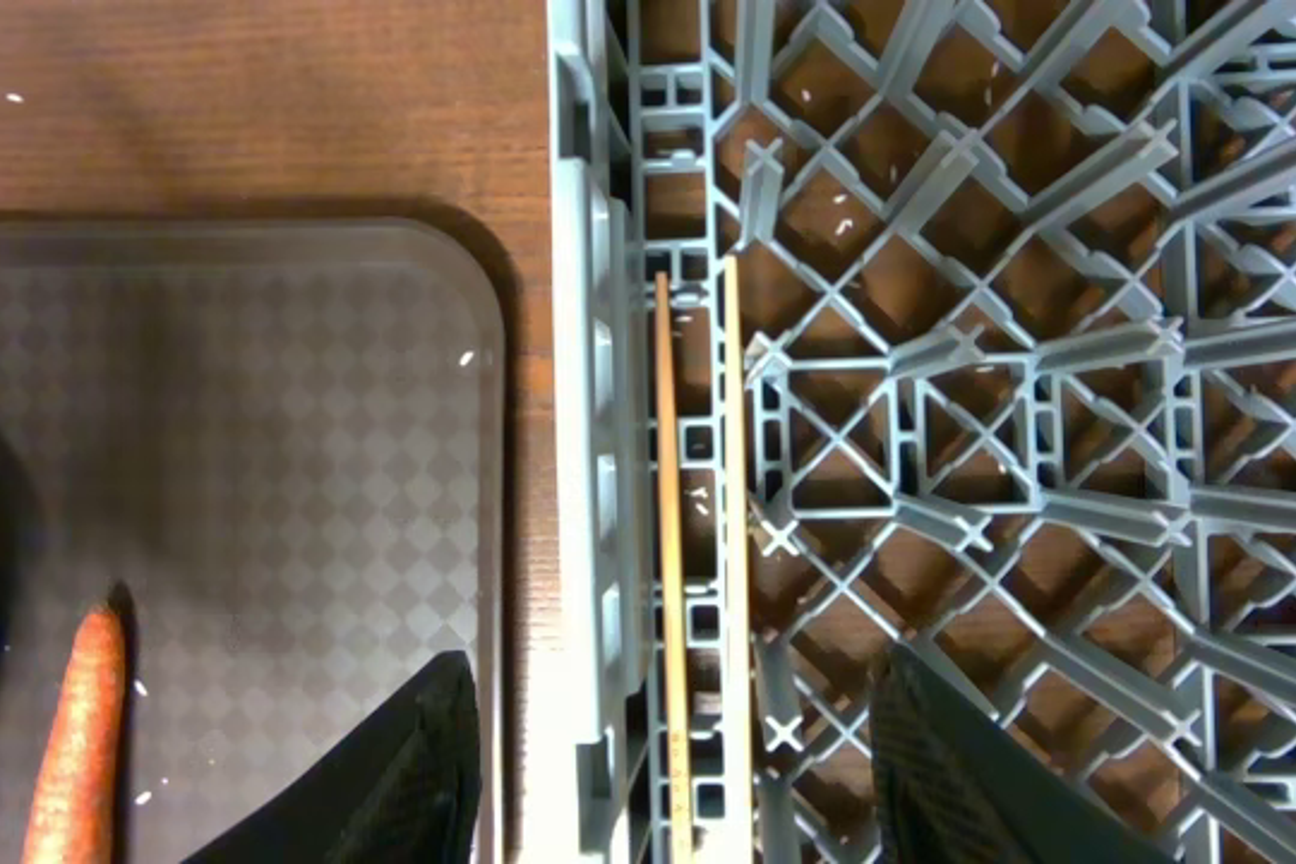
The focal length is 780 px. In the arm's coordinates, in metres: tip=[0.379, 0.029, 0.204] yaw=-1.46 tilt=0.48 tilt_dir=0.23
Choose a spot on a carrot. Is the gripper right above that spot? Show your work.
Carrot: pixel (75, 783)
Spot straight below the gripper: (712, 548)
Offset right in the image ≈ -0.246 m
Offset up in the image ≈ -0.095 m
Image right, in the arm's axes = (cos(yaw), sin(yaw)) = (cos(-1.46), sin(-1.46)) = (0.111, -0.994)
Image up, in the arm's axes = (-sin(yaw), cos(yaw)) = (0.994, 0.111)
Move = offset right * image right + offset up * image up = -0.246 * (0.111, -0.994) + (-0.095) * (0.994, 0.111) = (-0.122, 0.234) m
Target = tip + move = (0.379, 0.029) + (-0.122, 0.234) = (0.257, 0.263) m
Length of the move = sqrt((-0.122)^2 + 0.234^2) = 0.264 m
Lined up (within 0.02 m)? 0.264 >= 0.02, so no
